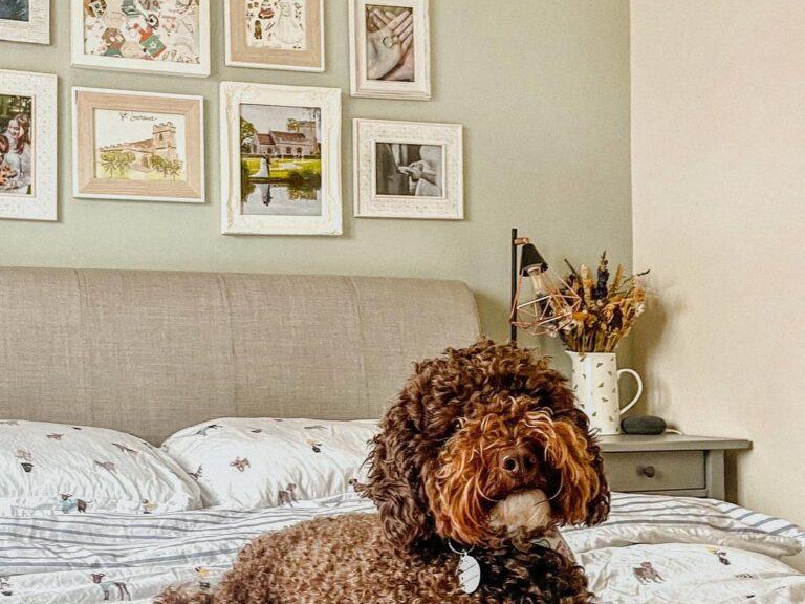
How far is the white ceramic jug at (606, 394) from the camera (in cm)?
326.2
